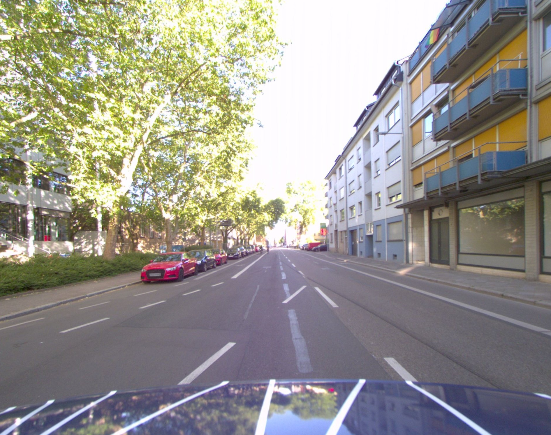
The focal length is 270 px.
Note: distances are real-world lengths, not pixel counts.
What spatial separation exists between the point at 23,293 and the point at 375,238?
22.9 meters

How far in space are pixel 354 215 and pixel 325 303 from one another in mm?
24763

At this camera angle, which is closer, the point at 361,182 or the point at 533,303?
the point at 533,303

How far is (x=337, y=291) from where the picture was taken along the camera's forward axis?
9.05 m

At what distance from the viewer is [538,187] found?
9.05 m

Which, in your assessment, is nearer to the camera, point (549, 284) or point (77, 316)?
point (77, 316)

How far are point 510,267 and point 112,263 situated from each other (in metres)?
18.1

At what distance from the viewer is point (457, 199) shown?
42.4 ft

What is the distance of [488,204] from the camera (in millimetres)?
11183

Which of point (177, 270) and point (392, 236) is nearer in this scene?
point (177, 270)

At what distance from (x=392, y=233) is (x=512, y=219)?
783 centimetres

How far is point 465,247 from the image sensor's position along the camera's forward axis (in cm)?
1276

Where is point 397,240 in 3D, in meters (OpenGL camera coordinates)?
(8.93, -1.78, -19.30)

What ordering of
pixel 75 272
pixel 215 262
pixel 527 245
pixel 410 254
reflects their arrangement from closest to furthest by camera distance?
pixel 527 245 → pixel 75 272 → pixel 410 254 → pixel 215 262

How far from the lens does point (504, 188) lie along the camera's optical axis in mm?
10218

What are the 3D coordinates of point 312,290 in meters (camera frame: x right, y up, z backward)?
(1.37, -2.69, -9.46)

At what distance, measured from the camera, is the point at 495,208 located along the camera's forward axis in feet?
38.4

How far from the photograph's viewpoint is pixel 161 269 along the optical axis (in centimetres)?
1169

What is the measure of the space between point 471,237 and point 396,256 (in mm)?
6997

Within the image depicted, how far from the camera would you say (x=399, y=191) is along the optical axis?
19.1m

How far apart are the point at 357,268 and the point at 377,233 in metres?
6.72

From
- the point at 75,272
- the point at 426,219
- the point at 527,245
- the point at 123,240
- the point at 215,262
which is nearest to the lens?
the point at 527,245

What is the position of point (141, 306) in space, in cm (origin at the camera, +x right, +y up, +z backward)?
(-399, -269, -764)
